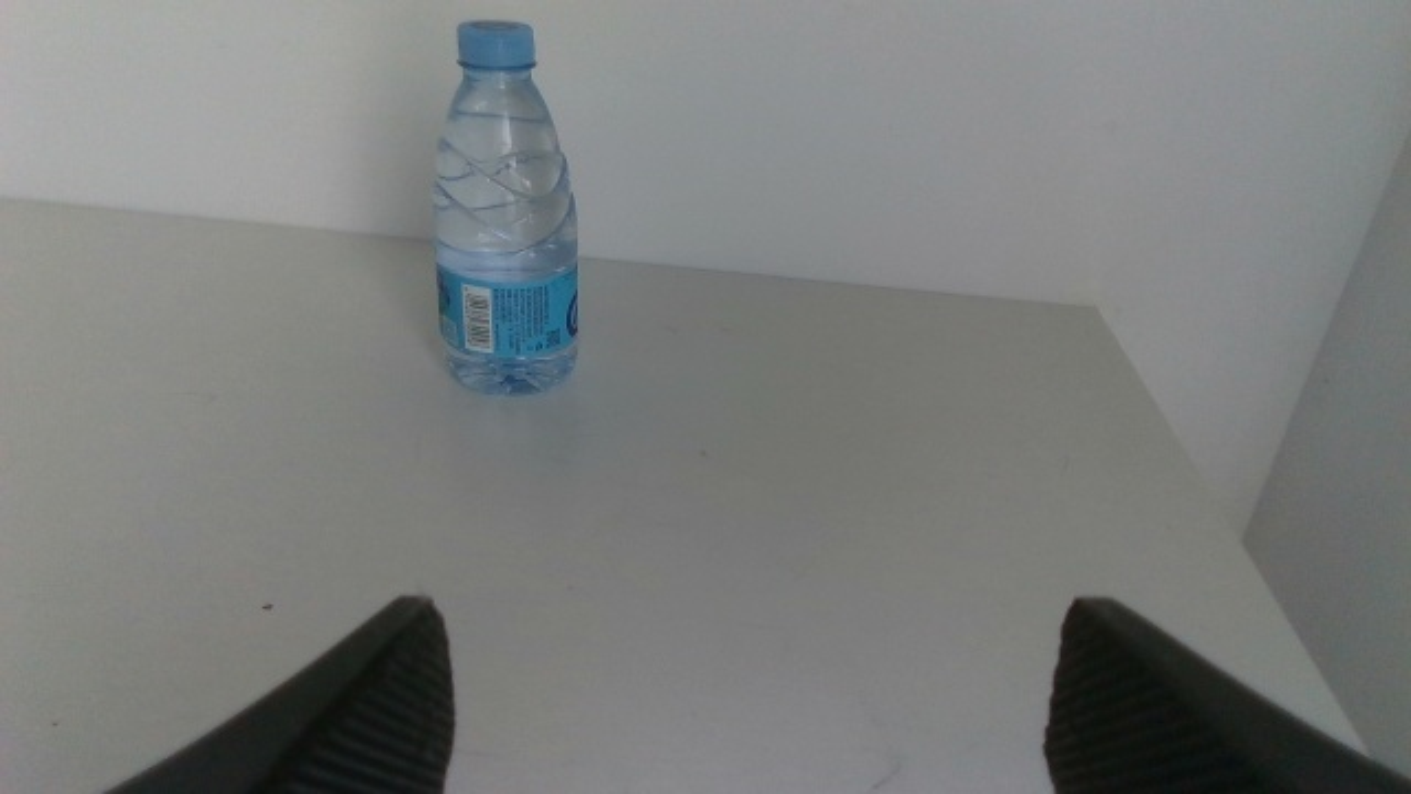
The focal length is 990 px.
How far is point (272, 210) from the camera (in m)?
0.656
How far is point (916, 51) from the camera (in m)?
0.576
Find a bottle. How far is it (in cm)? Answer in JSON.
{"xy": [501, 197], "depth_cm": 44.9}
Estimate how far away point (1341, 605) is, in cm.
61.9
